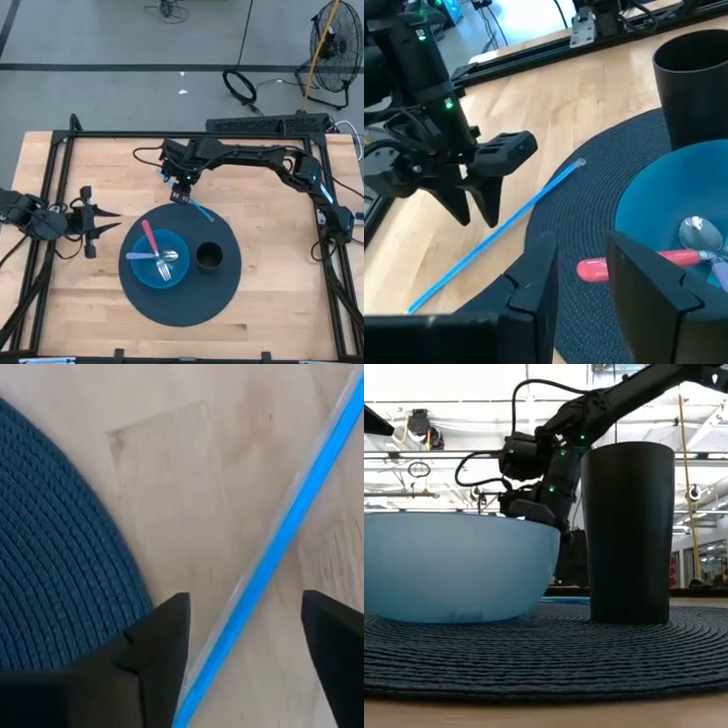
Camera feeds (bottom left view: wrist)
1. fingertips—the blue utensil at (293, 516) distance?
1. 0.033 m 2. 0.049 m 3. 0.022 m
2.
